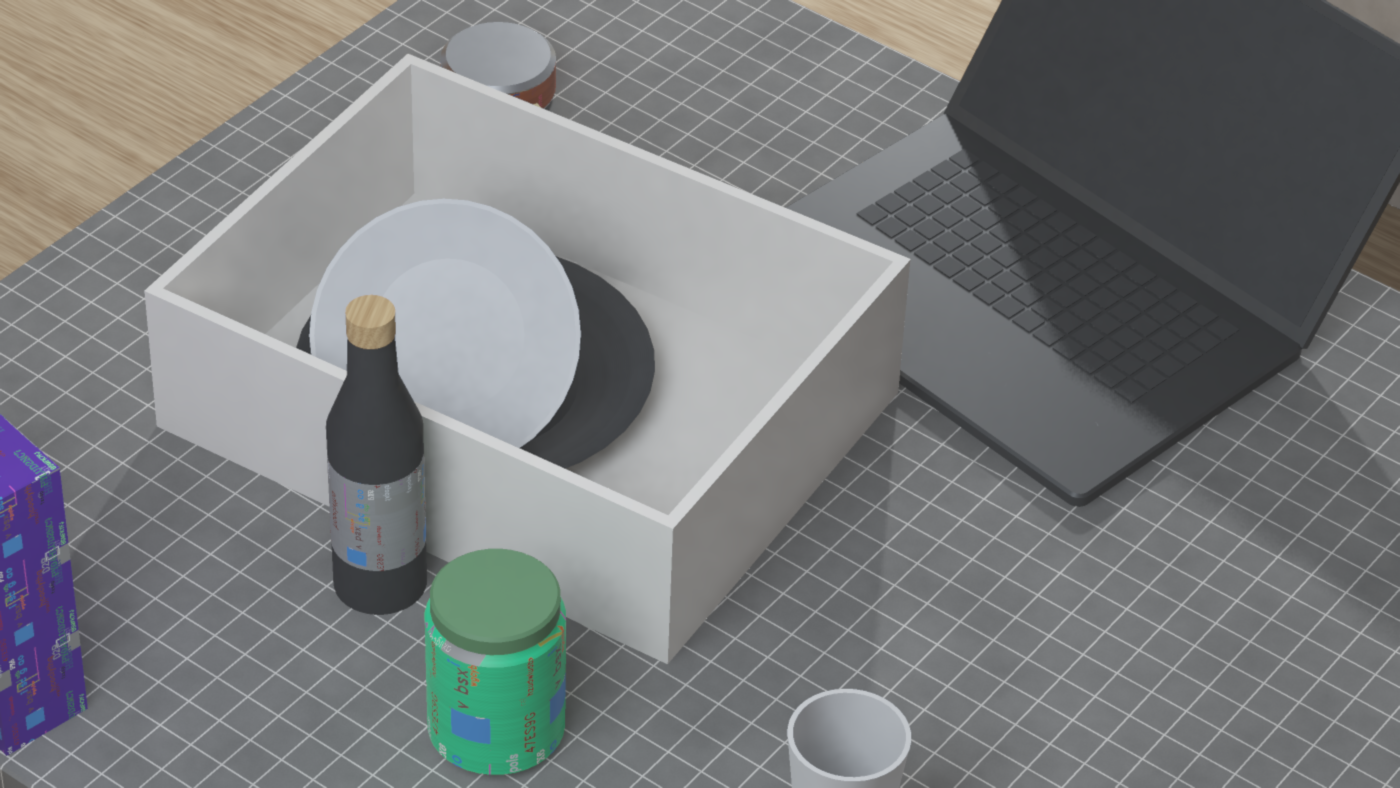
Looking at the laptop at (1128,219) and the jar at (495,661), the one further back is the laptop.
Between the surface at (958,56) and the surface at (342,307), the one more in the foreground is the surface at (342,307).
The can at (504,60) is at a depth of 275 centimetres.
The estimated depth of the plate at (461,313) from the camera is 247 centimetres.
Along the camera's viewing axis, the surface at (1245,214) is 261 centimetres out.
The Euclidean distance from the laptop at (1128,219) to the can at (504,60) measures 47 centimetres.
